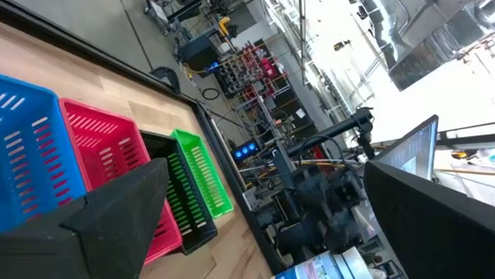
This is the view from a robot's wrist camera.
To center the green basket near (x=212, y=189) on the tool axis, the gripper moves six centimetres left and twenty-four centimetres down.
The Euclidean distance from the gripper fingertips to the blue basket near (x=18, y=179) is twenty-three centimetres.
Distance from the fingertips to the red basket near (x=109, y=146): twenty-eight centimetres.
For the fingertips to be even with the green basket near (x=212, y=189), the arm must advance thirty-five centimetres.
